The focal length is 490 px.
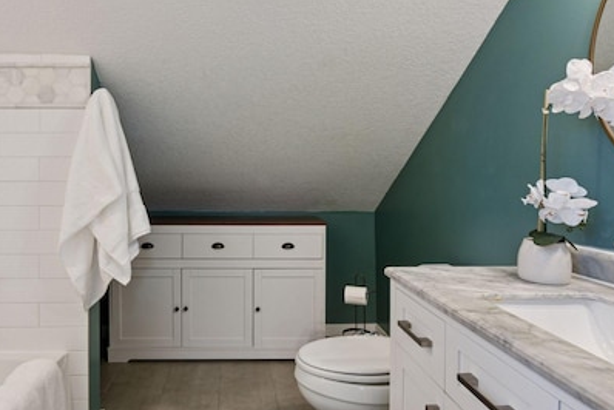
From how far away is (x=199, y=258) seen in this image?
3.05 m

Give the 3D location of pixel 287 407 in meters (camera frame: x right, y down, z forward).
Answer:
(-0.11, 1.02, 2.54)

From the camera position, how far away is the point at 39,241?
6.71ft

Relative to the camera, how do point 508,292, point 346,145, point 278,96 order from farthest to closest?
point 346,145
point 278,96
point 508,292

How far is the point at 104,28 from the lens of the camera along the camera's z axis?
6.22ft

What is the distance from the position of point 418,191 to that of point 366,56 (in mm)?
928

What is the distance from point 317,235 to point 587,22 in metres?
1.95

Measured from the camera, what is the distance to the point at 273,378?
2.90m

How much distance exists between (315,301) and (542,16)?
206 centimetres

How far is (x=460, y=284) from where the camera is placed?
1375mm

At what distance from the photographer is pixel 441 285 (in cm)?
135

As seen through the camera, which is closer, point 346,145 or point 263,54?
point 263,54

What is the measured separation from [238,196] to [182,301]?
769 mm

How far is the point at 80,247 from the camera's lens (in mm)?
1986

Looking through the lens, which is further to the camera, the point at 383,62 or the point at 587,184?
the point at 383,62

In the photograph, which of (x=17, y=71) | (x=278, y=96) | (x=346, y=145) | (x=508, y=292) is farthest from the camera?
(x=346, y=145)

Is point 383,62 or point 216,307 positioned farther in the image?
point 216,307

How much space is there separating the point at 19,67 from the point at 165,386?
1842 mm

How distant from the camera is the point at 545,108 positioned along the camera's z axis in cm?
147

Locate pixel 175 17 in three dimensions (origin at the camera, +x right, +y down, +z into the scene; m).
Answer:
(-0.53, -0.75, 1.88)

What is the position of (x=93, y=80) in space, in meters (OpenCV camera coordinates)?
(-0.95, -0.55, 2.06)

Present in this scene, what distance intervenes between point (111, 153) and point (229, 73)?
25.2 inches

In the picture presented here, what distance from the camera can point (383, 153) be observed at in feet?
9.43
